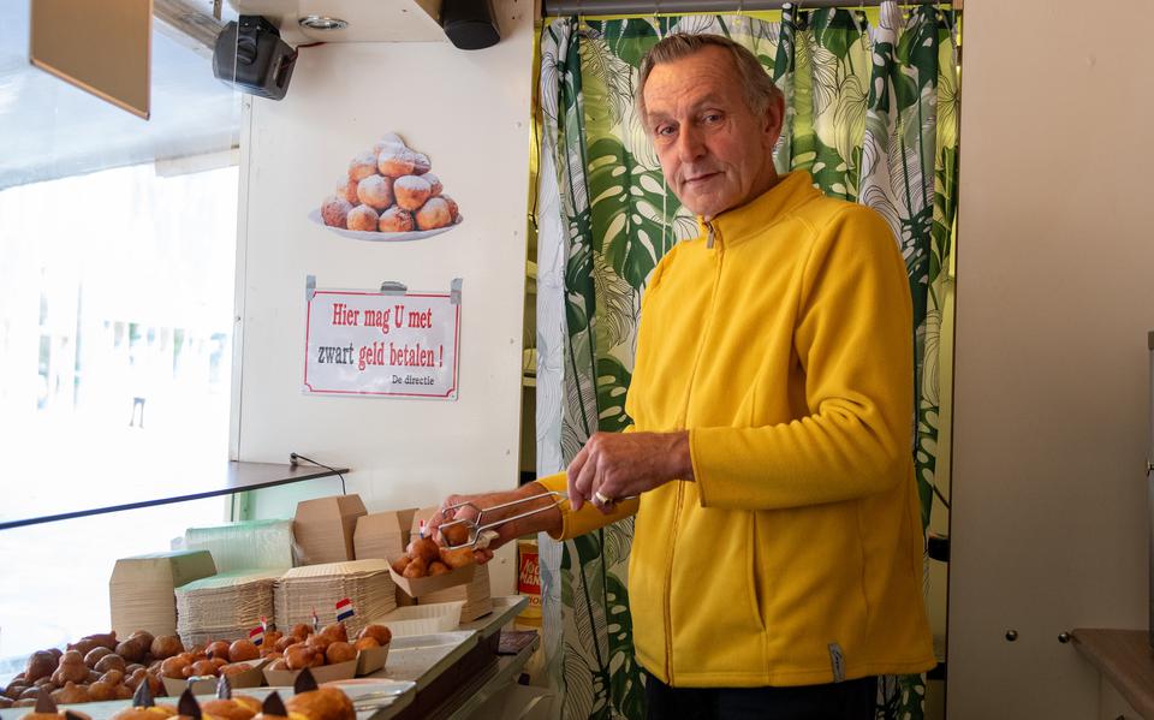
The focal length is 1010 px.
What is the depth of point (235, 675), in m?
1.656
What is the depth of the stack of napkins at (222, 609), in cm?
206.1
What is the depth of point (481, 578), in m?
2.307
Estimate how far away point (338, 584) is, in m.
2.125
